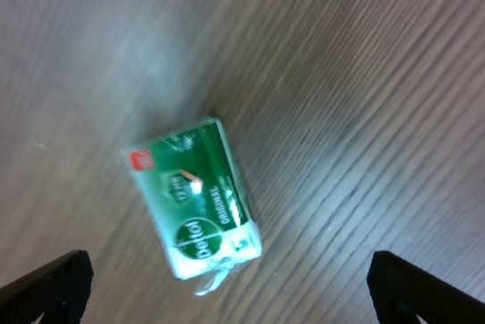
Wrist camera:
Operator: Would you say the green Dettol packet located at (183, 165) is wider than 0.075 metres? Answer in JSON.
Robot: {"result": false}
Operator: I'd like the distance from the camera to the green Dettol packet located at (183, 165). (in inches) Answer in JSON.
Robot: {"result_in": 6.5}
